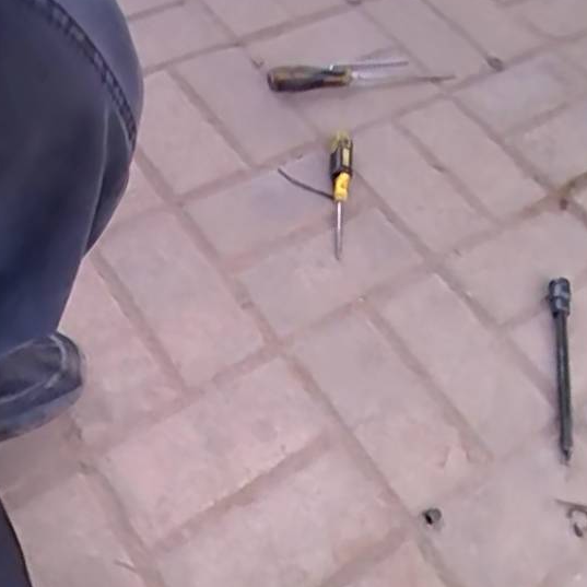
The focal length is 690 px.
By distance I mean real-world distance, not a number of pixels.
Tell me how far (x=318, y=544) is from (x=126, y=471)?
16.7cm

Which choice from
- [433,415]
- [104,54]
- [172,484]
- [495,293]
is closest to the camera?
[104,54]

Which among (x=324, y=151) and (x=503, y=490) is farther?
(x=324, y=151)

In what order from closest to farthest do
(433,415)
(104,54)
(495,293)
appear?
(104,54), (433,415), (495,293)

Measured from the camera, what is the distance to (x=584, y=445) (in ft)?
2.02

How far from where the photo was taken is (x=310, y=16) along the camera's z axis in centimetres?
81.7

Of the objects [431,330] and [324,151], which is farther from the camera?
[324,151]

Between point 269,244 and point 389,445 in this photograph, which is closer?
point 389,445

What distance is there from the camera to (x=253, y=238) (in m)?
0.68

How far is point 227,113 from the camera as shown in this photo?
748 millimetres

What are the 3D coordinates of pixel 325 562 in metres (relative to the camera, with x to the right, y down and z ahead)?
(0.025, 0.214, 0.552)

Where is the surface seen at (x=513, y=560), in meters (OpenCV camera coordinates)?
(0.181, 0.220, 0.568)

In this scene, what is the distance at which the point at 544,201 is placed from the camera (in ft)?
2.42

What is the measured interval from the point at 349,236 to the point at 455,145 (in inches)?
6.39

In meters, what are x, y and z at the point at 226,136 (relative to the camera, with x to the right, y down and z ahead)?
(-0.071, -0.169, 0.739)

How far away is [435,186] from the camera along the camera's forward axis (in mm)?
727

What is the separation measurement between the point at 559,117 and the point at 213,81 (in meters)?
0.38

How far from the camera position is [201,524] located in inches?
21.96

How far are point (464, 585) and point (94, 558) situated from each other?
291mm

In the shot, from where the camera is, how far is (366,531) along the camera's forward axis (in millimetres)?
565

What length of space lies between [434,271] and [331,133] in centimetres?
18.3

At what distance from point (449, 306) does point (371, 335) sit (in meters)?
0.09

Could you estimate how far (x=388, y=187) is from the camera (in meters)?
0.72
